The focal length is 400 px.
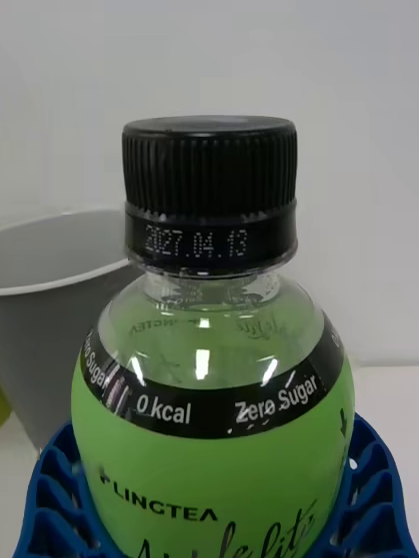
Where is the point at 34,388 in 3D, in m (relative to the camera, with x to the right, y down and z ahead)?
(-0.144, 0.091, 0.325)

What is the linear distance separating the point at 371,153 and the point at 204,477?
0.39m

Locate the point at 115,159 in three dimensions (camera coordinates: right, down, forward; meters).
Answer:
(-0.101, -0.129, 0.420)

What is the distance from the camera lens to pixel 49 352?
30.4 centimetres

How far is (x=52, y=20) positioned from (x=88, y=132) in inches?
4.17

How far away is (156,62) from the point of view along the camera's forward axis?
37.7cm

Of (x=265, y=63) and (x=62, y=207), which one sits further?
(x=62, y=207)

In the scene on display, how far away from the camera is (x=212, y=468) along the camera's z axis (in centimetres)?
7.3

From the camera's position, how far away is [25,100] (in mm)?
408

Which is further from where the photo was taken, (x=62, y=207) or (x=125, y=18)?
(x=62, y=207)

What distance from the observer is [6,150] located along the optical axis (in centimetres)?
43.6

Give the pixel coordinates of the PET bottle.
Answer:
[214,418]

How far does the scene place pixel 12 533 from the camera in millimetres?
346

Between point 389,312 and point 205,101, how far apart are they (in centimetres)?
32.1

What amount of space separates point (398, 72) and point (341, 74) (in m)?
0.05

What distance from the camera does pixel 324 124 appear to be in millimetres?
383

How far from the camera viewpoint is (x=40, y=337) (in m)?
0.29
